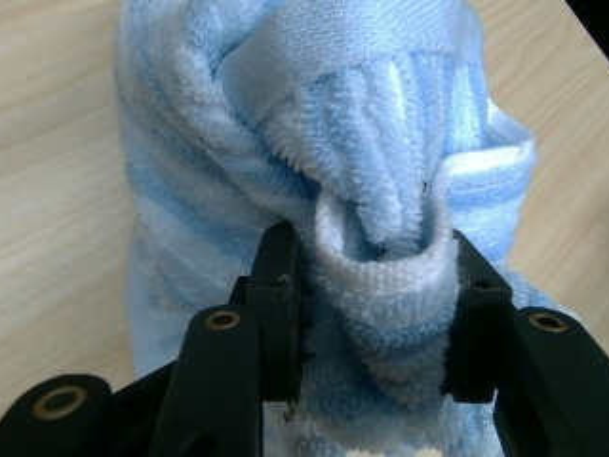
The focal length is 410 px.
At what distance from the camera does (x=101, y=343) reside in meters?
0.157

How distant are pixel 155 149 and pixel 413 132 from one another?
7.6 centimetres

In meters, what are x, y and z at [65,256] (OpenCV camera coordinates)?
(-0.091, 0.011, 0.161)

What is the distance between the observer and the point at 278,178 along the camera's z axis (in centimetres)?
9.6

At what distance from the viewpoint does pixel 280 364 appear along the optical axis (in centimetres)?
7.9

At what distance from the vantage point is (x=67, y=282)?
15.9cm

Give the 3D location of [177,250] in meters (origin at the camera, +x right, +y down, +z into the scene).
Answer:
(-0.038, 0.007, 0.128)

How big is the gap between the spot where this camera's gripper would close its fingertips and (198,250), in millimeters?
48

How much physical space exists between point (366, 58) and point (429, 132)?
0.021 meters

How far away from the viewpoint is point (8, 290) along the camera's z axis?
0.153 metres

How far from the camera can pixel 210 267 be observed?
0.403 ft

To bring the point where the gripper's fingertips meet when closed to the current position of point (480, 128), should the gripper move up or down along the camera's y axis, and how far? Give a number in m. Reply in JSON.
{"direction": "up", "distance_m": 0.033}

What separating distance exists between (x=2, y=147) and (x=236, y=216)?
0.372 feet

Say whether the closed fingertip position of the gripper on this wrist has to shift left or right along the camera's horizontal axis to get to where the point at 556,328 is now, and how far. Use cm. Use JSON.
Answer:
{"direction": "right", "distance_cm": 2.8}

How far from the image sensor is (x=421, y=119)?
3.39 inches

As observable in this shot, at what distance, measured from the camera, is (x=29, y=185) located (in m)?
0.163

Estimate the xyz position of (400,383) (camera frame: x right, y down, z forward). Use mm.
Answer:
(19, 31, 81)

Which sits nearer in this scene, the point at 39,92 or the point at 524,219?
the point at 39,92

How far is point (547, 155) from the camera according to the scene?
0.873ft

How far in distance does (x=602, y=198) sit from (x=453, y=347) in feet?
0.870

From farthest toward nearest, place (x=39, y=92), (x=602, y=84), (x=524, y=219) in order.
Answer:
(x=602, y=84)
(x=524, y=219)
(x=39, y=92)

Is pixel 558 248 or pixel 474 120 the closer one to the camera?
pixel 474 120

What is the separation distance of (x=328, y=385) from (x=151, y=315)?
9.6 centimetres

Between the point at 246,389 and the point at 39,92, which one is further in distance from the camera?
the point at 39,92

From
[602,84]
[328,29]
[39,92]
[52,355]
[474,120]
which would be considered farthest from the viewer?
[602,84]

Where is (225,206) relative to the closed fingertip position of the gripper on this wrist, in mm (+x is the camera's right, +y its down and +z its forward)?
(-36, -14, 1)

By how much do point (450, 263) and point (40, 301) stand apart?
0.484ft
